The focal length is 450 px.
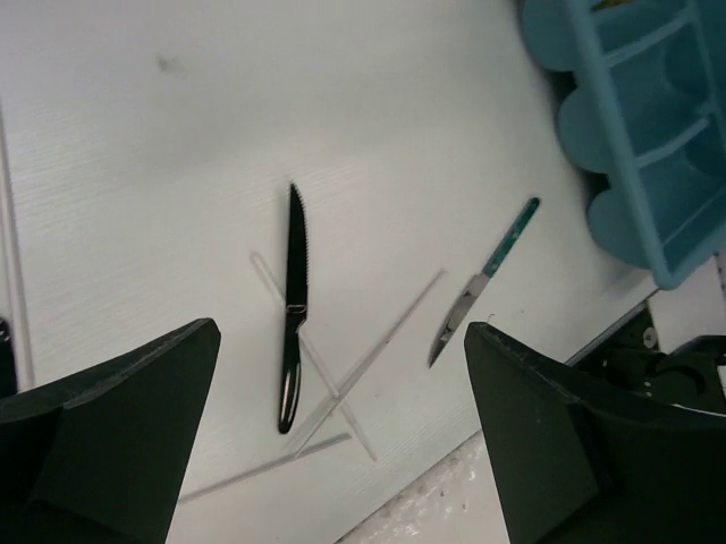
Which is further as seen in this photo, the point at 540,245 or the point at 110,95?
the point at 540,245

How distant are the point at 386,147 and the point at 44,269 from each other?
0.296 meters

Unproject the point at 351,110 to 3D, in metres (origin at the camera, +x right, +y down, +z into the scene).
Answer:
(-0.007, -0.154, 0.405)

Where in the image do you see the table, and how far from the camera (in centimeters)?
(170, 170), 33.9 centimeters

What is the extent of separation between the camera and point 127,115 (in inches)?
12.75

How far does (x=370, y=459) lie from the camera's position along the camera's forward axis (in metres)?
0.430

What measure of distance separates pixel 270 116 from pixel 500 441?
1.086 ft

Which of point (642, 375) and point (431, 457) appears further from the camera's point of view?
point (642, 375)

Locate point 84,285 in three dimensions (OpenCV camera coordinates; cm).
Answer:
(-19.7, 0.5, 31.6)

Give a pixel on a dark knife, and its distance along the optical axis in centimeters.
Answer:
[293,312], 37.9 centimeters

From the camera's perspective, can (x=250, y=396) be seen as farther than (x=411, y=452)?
No

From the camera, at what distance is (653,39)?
0.482m

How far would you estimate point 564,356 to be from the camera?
54.9cm

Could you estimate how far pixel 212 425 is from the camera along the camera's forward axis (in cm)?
36.1

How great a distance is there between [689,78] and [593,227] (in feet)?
0.846

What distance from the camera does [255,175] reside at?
0.368 meters

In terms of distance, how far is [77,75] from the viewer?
0.308 m

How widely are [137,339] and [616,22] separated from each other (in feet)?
2.154

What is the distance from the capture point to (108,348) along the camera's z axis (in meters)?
0.324
